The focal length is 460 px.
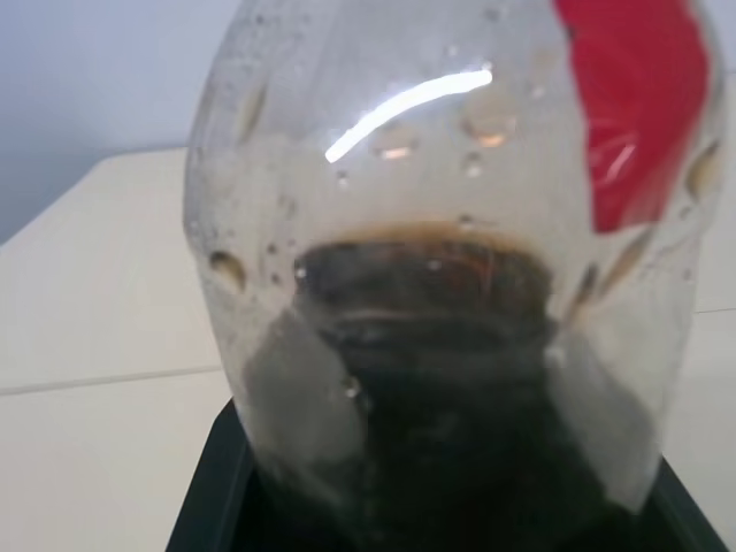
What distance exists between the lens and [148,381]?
22.3 centimetres

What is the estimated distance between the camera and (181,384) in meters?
0.218

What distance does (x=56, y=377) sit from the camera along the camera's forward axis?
0.236 meters

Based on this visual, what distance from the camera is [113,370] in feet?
0.765

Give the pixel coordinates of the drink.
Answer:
(437,391)

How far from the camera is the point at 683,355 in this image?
8.18 inches

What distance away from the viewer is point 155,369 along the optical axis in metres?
0.229
